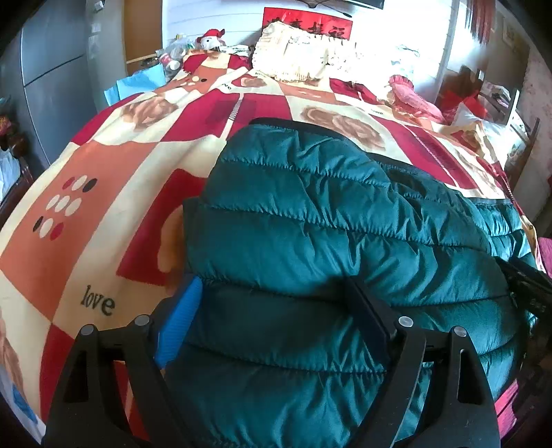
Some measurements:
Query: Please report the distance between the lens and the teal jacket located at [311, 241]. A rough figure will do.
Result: 11 cm, roughly.
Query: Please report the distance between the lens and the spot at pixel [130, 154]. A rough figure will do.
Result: 30 cm, roughly.
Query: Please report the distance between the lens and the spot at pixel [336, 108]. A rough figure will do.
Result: 51 cm, roughly.
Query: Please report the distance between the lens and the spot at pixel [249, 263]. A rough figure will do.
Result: 11 cm, roughly.
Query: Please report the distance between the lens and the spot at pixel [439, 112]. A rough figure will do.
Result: 72 cm, roughly.
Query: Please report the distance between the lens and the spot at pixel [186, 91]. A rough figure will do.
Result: 52 cm, roughly.
